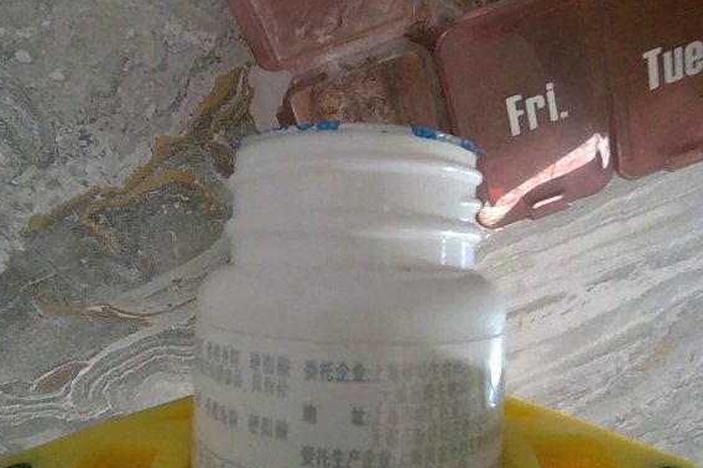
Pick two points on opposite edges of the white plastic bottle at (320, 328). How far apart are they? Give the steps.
Physical size ≈ 4.2 cm
Opposite edges: (195, 326), (502, 331)
Size in the image = √((502 − 195)² + (331 − 326)²) = 307 px
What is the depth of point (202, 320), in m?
0.066
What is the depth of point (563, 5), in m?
0.081
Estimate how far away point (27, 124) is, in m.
0.102
